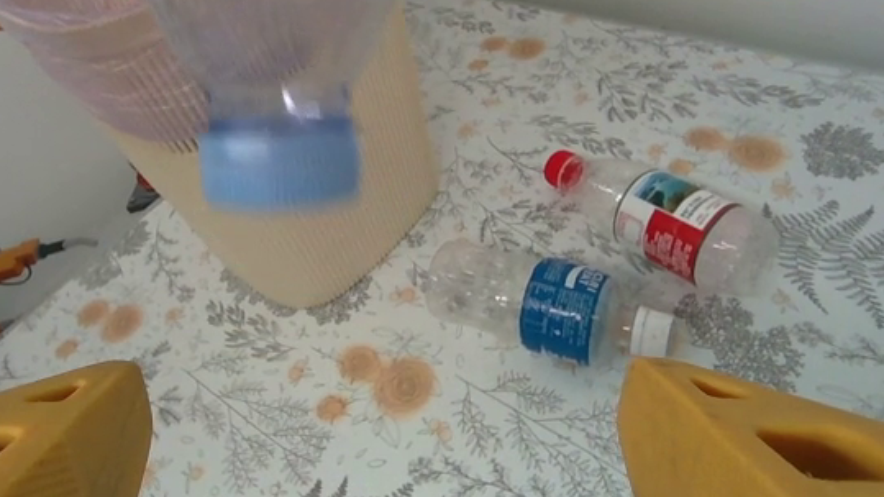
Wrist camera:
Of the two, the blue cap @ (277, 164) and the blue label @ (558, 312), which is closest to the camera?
The blue cap
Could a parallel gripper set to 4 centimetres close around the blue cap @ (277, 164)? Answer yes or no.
Yes
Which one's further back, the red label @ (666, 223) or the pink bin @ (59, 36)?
The red label
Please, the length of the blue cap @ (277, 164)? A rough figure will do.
Approx. 3 centimetres
